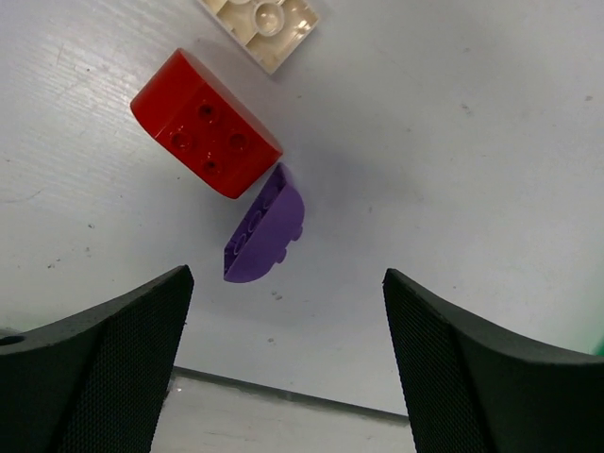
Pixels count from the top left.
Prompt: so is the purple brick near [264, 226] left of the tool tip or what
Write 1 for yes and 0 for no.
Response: 1

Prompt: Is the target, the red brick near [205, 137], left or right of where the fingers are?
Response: Confirmed: left.

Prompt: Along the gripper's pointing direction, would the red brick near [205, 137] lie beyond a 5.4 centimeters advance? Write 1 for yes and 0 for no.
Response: 0

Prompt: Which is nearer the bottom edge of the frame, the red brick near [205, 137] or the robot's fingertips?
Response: The robot's fingertips are nearer the bottom of the frame than the red brick near [205, 137].

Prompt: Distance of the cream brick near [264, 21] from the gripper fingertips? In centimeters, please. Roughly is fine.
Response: About 10 centimeters from the cream brick near [264, 21].

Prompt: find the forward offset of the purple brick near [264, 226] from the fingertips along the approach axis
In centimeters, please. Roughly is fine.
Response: 4 centimeters along the approach axis.

